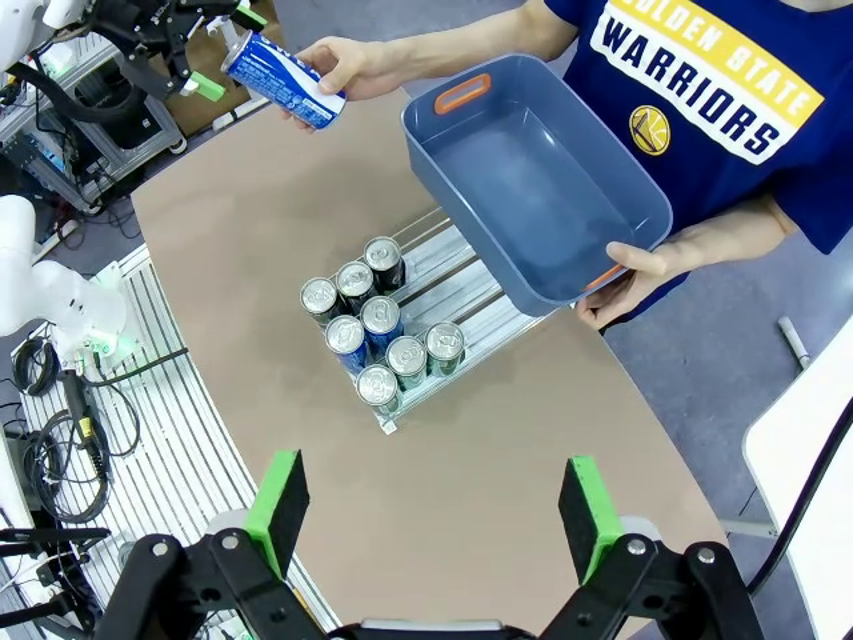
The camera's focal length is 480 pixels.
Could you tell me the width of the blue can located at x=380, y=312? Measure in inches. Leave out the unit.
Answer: 1.8
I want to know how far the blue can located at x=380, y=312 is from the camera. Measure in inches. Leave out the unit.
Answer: 24.5
